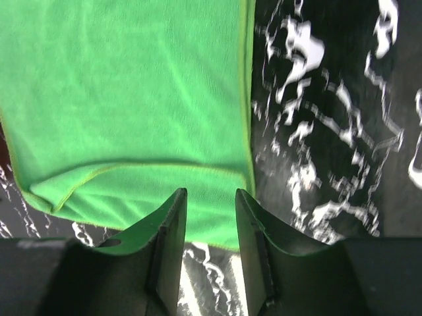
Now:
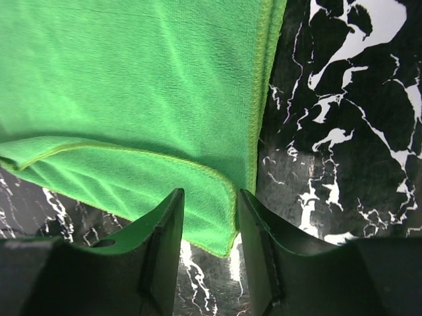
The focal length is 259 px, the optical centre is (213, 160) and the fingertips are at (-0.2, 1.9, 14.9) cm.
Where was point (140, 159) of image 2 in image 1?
[163, 174]
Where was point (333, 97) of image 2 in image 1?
[294, 105]
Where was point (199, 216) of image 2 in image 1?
[214, 214]
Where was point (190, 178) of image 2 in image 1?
[205, 182]
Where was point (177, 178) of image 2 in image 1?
[195, 184]
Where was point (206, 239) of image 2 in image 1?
[222, 236]
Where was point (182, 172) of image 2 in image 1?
[198, 178]
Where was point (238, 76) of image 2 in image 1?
[229, 100]
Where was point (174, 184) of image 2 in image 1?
[192, 189]
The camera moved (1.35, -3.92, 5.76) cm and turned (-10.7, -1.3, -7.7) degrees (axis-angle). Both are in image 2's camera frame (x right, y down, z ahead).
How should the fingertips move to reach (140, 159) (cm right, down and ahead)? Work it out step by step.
Same point in image 1: (163, 174)
Lens distortion: small
Without the rotation = (163, 174) rotated by (10.7, 1.3, 7.7) degrees = (170, 119)
Disparity in y = 119 - 159 = -40 px
Pixels from centre = 119 - 160 = -41 px
Depth = (focal length * move down - pixels from centre * move ahead) / disparity = (259 * (-3.92) - (-41) * 5.76) / (-40) = (-1015.28 - (-236.16)) / (-40) = -779.12 / (-40) = 19.5 cm
Right of the camera = (x - centre x) * depth / focal length = (140 - 213) * 19.5 / 259 = -5.5 cm
Down from the camera = (y - centre y) * depth / focal length = (159 - 160) * 19.5 / 259 = -0.1 cm
From the fingertips = (right, down, depth) - fingertips = (-5.5, -0.1, 19.5) - (-0.2, 1.9, 14.9) = (-5.3, -2.0, 4.6) cm
Would the fingertips close on that exact spot? no
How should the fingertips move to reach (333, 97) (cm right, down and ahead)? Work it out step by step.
Same point in image 1: (294, 105)
Lens distortion: small
Without the rotation = (294, 105) rotated by (10.7, 1.3, 7.7) degrees = (316, 64)
Disparity in y = 64 - 97 = -33 px
Pixels from centre = 64 - 160 = -96 px
Depth = (focal length * move down - pixels from centre * move ahead) / disparity = (259 * (-3.92) - (-96) * 5.76) / (-33) = (-1015.28 - (-552.96)) / (-33) = -462.32 / (-33) = 14.0 cm
Right of the camera = (x - centre x) * depth / focal length = (333 - 213) * 14.0 / 259 = 6.5 cm
Down from the camera = (y - centre y) * depth / focal length = (97 - 160) * 14.0 / 259 = -3.4 cm
From the fingertips = (right, down, depth) - fingertips = (6.5, -3.4, 14.0) - (-0.2, 1.9, 14.9) = (6.7, -5.3, -0.9) cm
Would the fingertips close on that exact spot? no
